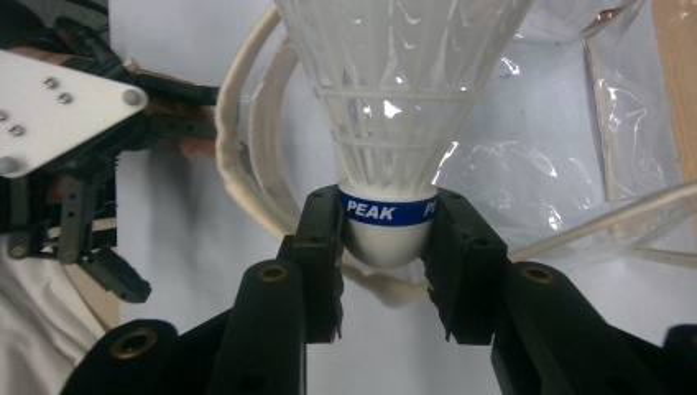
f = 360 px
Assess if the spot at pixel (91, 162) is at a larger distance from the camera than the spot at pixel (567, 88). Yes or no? no
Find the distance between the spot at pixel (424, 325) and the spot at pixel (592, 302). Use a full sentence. The spot at pixel (592, 302) lies at a distance from the spot at pixel (424, 325) of about 15.1 cm.
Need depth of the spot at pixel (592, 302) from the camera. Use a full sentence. In camera coordinates, the spot at pixel (592, 302) has a depth of 31.0 cm.
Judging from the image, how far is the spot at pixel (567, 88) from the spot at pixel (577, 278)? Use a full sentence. The vector from the spot at pixel (567, 88) to the spot at pixel (577, 278) has a length of 17.2 cm.
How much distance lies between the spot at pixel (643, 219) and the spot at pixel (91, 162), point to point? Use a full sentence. The estimated distance from the spot at pixel (91, 162) to the spot at pixel (643, 219) is 41.3 cm.
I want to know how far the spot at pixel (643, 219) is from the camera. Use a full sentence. Measured from the camera, the spot at pixel (643, 219) is 30.8 cm away.
